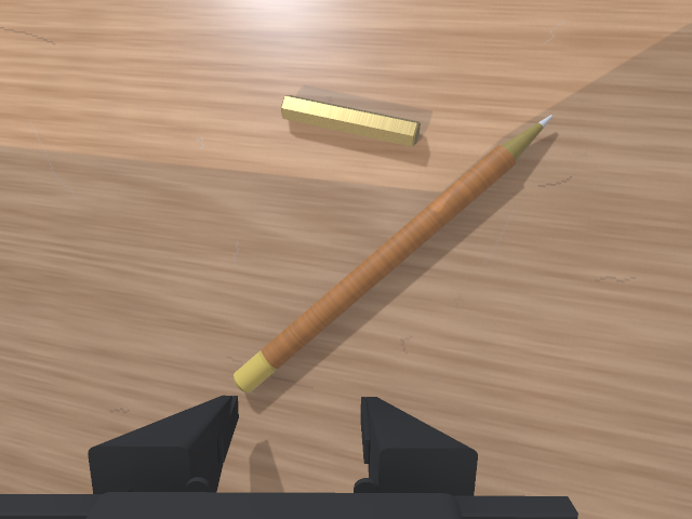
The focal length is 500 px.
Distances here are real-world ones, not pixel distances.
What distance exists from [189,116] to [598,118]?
0.455 feet

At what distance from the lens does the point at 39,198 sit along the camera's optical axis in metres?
0.191

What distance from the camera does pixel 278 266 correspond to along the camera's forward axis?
0.168 metres

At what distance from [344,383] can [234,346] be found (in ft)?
0.129

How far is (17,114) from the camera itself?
19.9cm

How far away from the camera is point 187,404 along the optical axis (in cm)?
16.7

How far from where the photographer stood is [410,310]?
0.157m

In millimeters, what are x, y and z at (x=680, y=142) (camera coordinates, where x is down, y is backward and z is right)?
(-35, -149, 99)

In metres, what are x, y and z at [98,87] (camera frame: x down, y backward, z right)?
(-0.067, -0.193, -0.095)

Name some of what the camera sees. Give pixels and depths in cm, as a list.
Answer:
- pen (385,260): 15.3 cm

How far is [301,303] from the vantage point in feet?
0.540

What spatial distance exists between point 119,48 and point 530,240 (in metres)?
0.168

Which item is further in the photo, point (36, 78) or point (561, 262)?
point (36, 78)

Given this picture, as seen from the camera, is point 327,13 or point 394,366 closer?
point 394,366

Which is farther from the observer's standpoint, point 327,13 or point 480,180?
point 327,13

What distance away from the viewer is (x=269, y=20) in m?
0.183

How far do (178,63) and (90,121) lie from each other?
41mm

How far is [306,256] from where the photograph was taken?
0.546 feet
